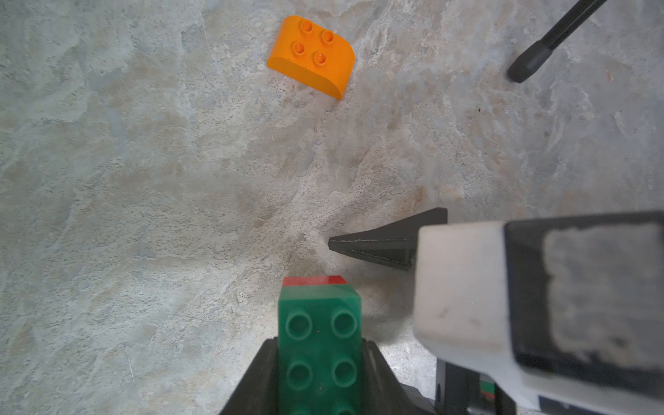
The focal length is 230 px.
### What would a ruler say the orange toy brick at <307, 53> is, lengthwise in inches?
2.2 inches.

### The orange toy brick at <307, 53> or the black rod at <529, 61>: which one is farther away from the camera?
The black rod.

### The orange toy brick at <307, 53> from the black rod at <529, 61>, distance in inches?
6.9 inches.

